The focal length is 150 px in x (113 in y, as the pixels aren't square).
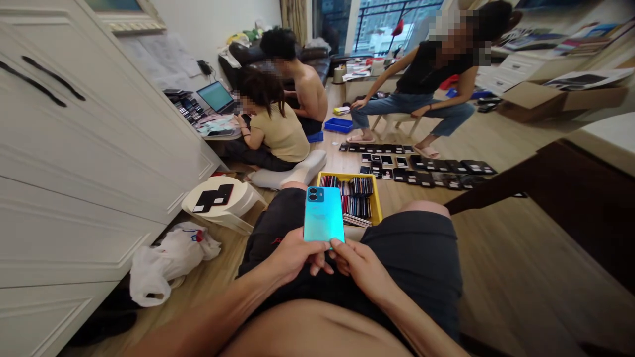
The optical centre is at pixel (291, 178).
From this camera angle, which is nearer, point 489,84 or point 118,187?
point 118,187

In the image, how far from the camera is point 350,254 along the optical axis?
247mm

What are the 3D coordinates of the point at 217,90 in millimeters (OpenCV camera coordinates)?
(-624, -987, 1304)

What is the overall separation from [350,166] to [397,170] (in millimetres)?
352

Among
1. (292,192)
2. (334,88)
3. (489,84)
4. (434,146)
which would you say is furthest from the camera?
(334,88)

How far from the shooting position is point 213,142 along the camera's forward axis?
1.111 m

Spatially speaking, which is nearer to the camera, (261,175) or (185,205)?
(185,205)

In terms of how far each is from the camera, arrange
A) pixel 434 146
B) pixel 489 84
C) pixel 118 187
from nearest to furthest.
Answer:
1. pixel 118 187
2. pixel 434 146
3. pixel 489 84

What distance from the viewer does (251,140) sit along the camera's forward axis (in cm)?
93.0

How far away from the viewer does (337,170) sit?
124.2 centimetres

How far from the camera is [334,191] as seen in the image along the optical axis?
34.5cm

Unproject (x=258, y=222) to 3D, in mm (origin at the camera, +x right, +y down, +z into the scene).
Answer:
(-102, 181, 478)

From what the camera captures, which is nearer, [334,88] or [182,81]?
[182,81]

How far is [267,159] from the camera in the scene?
103.2cm

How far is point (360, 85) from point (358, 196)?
1.939 metres

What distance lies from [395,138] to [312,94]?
0.993 meters

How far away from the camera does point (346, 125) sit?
1.618 m

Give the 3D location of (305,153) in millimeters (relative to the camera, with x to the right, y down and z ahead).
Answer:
(95, -235, 1073)

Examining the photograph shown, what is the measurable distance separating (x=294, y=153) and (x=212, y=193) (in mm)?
563

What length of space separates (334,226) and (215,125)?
1215 mm

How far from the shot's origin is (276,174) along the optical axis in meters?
1.102

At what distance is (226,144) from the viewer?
1006 millimetres

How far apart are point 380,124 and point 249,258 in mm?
1909
